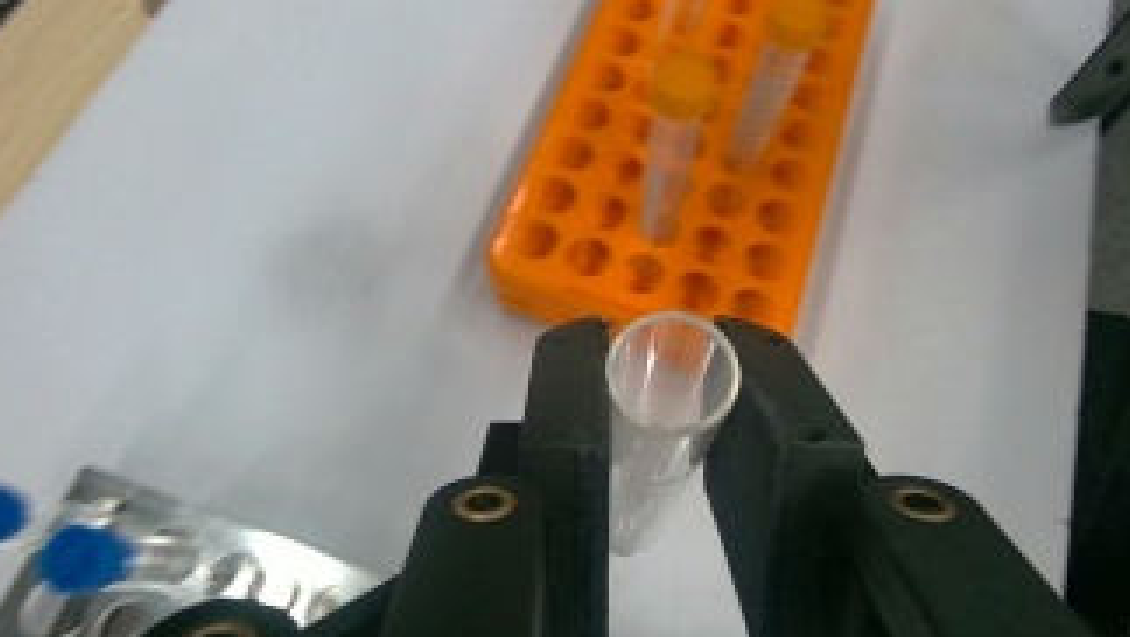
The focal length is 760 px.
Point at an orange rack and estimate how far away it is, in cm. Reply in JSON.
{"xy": [575, 264], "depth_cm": 30.9}
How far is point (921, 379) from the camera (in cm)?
34.1
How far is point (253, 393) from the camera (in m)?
0.33
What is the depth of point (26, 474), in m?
0.31
